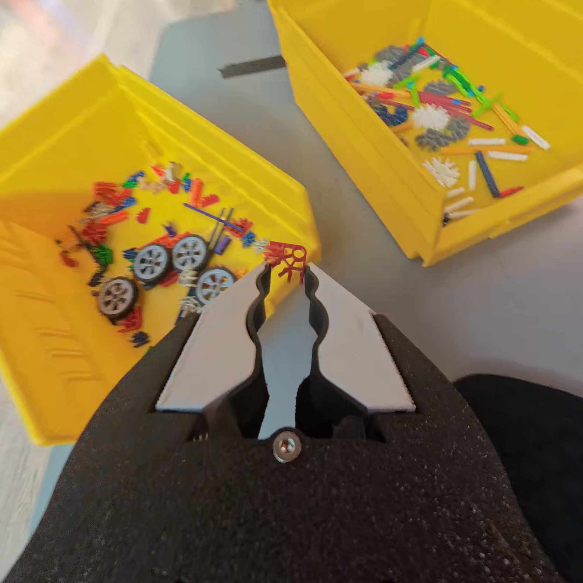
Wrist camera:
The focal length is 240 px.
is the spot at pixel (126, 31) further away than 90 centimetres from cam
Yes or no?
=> yes
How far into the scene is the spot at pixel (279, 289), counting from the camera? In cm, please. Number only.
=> 20.0
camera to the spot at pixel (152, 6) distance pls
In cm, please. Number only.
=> 187.6
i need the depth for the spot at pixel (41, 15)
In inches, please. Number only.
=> 83.9
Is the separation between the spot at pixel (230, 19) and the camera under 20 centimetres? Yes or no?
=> no
